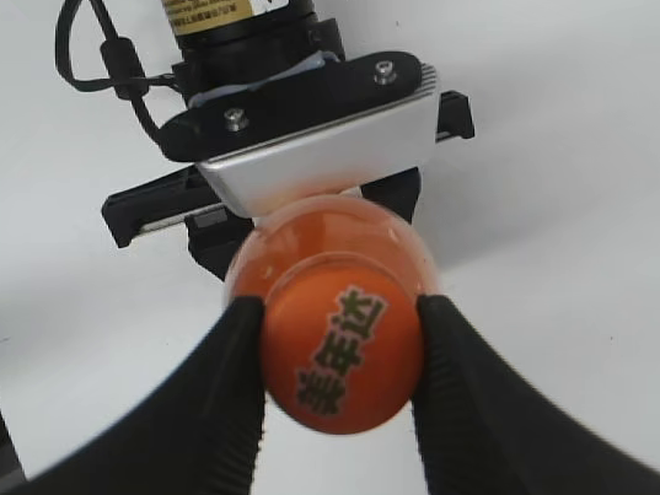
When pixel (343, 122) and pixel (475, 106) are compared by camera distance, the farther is pixel (475, 106).
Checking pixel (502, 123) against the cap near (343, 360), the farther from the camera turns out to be pixel (502, 123).
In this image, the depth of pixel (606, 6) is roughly 34 cm.
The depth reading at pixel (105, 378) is 35 cm.
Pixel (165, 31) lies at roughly 33 cm from the camera.
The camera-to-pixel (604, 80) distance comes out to 34 cm.
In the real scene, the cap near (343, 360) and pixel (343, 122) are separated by 7 cm, point to point.
